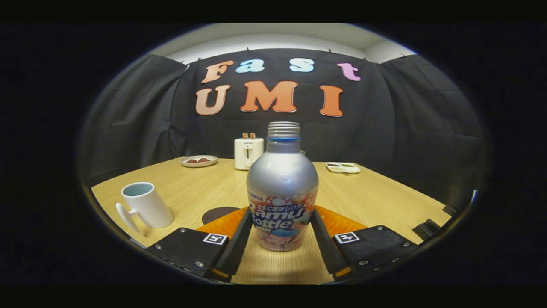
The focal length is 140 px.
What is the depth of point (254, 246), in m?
0.159
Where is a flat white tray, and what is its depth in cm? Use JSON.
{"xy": [343, 167], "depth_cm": 62.4}
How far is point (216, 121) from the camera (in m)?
0.898
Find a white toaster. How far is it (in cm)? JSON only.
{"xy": [248, 152], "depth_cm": 62.3}
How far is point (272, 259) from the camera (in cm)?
13.4
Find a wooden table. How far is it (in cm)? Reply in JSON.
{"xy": [376, 201], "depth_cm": 29.4}
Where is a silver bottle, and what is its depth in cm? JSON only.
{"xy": [282, 188], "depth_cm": 10.3}
